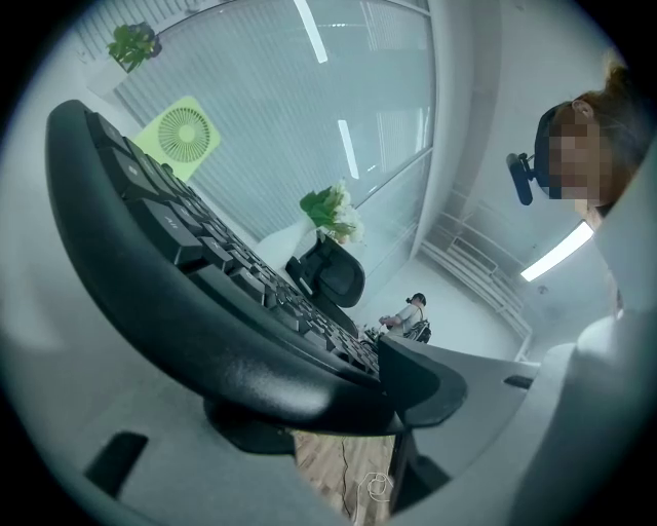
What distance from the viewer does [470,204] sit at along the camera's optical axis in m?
1.701

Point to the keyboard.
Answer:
(185, 299)

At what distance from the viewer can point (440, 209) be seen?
205.8cm

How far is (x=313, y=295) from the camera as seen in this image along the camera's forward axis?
0.557 meters

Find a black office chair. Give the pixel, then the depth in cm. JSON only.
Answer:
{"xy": [334, 274], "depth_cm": 54.1}

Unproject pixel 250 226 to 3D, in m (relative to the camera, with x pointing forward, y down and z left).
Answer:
(0.588, -0.150, 0.330)

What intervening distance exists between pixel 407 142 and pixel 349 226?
0.900m

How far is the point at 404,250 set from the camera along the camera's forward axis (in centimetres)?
217.0

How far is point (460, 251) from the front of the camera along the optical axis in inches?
80.61

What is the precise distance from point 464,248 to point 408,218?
1.363 m

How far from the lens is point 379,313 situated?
2428mm

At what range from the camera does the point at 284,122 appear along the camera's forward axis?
402 mm

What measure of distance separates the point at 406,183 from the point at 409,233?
0.895m

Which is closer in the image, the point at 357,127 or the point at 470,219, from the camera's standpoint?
the point at 357,127

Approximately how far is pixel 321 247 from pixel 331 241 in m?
0.064

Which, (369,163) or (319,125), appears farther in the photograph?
(369,163)

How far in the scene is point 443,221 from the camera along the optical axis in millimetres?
2246

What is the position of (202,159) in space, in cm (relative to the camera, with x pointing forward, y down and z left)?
(22.7, -21.1, 26.2)

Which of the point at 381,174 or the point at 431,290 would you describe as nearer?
the point at 381,174
